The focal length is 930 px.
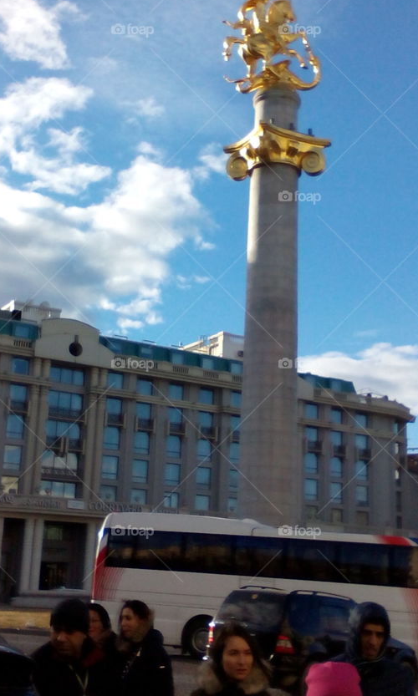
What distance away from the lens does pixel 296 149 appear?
27.1m

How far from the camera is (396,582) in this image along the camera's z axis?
22.3 metres

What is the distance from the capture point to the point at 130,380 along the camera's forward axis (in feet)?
197

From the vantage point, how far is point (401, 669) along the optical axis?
5.32 m

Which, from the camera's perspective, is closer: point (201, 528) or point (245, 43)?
point (201, 528)

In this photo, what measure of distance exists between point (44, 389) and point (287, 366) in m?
33.0

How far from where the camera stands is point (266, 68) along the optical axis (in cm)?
2767

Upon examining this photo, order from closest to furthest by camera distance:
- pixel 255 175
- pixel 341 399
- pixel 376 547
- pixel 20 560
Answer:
pixel 376 547
pixel 255 175
pixel 20 560
pixel 341 399

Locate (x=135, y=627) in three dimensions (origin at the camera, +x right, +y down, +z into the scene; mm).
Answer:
(-478, 1807, 6104)

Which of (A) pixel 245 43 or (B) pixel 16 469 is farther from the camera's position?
(B) pixel 16 469

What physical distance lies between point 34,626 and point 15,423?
2986 cm

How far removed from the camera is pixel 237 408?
64.1 metres

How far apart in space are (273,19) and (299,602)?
62.2 feet

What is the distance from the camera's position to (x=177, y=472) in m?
61.1

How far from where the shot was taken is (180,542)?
77.3ft

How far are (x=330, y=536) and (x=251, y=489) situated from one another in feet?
11.0

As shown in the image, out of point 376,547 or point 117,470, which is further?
point 117,470

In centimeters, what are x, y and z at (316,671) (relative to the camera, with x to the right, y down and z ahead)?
(42, 127, 372)

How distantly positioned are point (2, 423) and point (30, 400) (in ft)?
7.30

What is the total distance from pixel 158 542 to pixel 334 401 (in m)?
45.2

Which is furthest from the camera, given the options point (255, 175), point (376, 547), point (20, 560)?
point (20, 560)

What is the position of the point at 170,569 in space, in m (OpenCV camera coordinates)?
(-0.96, 5.47, 23.31)

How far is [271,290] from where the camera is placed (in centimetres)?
2606
